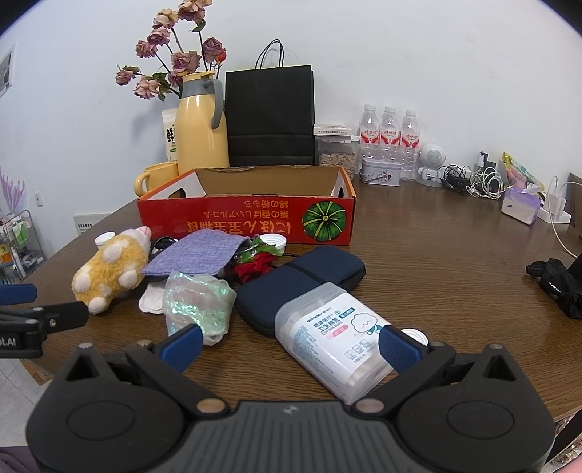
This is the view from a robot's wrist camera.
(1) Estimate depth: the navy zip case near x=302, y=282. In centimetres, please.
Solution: 24.9
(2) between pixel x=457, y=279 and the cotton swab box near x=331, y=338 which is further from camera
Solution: pixel x=457, y=279
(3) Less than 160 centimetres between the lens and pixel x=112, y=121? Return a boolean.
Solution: True
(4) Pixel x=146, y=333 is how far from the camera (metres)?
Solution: 0.227
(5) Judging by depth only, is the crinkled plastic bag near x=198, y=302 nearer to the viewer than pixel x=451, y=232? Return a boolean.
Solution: True
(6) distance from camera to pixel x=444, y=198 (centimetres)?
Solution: 61.0
